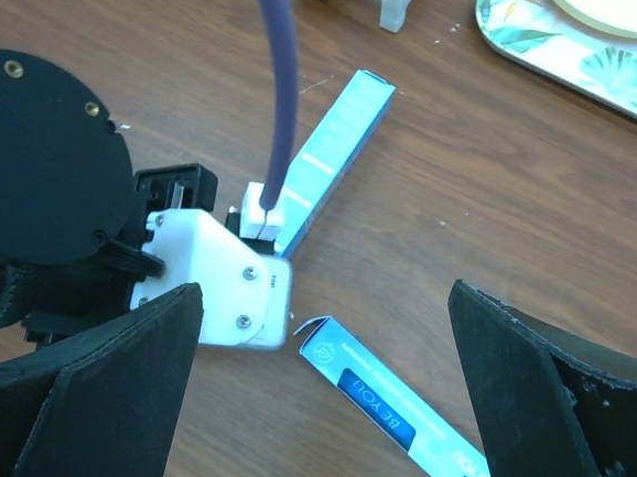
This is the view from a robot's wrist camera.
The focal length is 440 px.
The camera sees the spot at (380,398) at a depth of 28.3 cm.
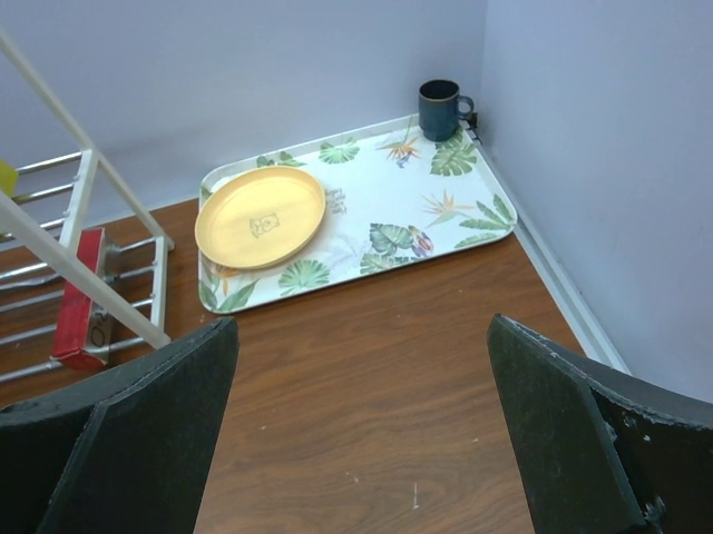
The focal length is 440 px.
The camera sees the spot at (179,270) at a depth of 64.5 cm.
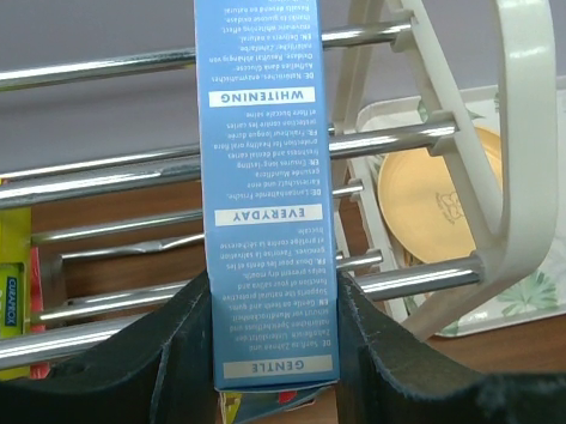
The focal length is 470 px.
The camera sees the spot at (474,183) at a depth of 17.0 cm.
